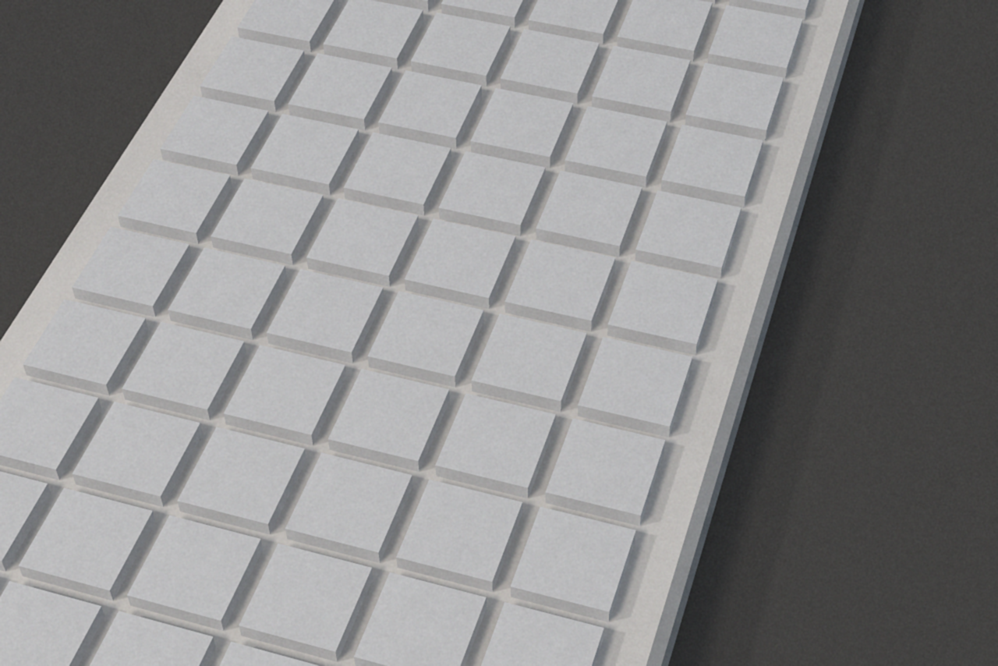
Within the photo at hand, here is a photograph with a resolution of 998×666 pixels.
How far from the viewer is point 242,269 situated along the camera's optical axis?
0.332 meters

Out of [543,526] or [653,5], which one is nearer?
[543,526]

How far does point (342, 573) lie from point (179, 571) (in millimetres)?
26

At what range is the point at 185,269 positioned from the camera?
336mm

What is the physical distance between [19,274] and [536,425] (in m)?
0.114

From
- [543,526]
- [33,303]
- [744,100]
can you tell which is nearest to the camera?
[543,526]

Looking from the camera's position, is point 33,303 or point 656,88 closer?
point 33,303

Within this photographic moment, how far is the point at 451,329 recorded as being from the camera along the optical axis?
0.321 metres

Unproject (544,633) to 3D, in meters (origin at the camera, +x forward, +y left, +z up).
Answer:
(0.280, -0.007, -0.046)

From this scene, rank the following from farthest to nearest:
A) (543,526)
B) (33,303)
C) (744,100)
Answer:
(744,100)
(33,303)
(543,526)

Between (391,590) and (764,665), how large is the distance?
0.062 metres

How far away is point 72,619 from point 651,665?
0.090m

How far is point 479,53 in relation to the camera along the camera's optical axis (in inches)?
14.56

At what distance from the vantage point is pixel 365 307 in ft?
1.066

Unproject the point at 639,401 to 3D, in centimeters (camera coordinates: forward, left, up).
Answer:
(30.9, -2.4, -1.2)

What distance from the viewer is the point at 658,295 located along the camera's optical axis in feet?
1.067

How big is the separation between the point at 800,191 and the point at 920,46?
0.067m

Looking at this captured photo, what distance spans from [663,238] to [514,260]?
0.027m

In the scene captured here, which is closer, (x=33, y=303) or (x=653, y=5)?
(x=33, y=303)

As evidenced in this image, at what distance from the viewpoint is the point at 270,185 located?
1.135 ft

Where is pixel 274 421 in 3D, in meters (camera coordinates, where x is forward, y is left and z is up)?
(0.308, 0.038, -0.015)

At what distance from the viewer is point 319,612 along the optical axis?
283 millimetres

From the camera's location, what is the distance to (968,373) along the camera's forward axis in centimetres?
33.4
